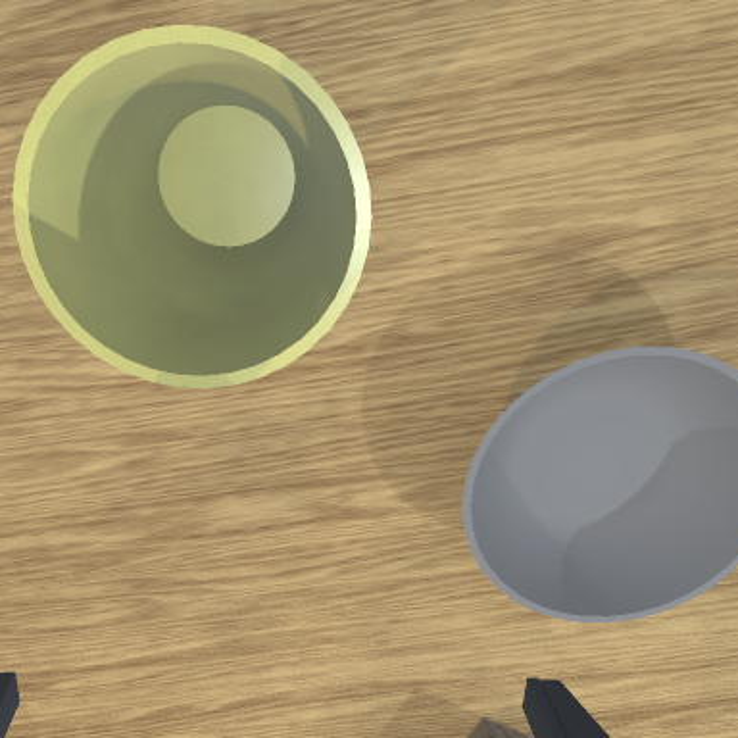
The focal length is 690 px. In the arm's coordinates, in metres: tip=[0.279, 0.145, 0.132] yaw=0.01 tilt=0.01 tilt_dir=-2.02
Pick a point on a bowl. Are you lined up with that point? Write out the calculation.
Bowl: at (621, 485)
Where the gripper would land: (276, 422)
Offset right in the picture ~ 0.133 m
Offset up in the picture ~ -0.022 m
Picture right, in the arm's axes = (cos(yaw), sin(yaw)) = (cos(0.01), sin(0.01)) = (1.000, 0.010)
Picture up, in the arm's axes = (-sin(yaw), cos(yaw)) = (-0.010, 1.000)
Move = offset right * picture right + offset up * picture up = 0.133 * (1.000, 0.010) + (-0.022) * (-0.010, 1.000) = (0.133, -0.021) m
Goal = tip + move = (0.279, 0.145) + (0.133, -0.021) = (0.412, 0.124) m
Length of the move = sqrt(0.133**2 + (-0.021)**2) = 0.135 m
Lined up (within 0.02 m)? 0.135 >= 0.02, so no
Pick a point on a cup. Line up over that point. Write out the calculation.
Cup: at (191, 206)
Where the gripper would land: (276, 422)
Offset right in the picture ~ -0.029 m
Offset up in the picture ~ 0.081 m
Picture right, in the arm's axes = (cos(yaw), sin(yaw)) = (cos(0.01), sin(0.01)) = (1.000, 0.010)
Picture up, in the arm's axes = (-sin(yaw), cos(yaw)) = (-0.010, 1.000)
Move = offset right * picture right + offset up * picture up = -0.029 * (1.000, 0.010) + 0.081 * (-0.010, 1.000) = (-0.030, 0.081) m
Goal = tip + move = (0.279, 0.145) + (-0.030, 0.081) = (0.249, 0.226) m
Length of the move = sqrt((-0.030)**2 + 0.081**2) = 0.086 m
Lined up before the move (within 0.02 m)? 0.086 >= 0.02, so no
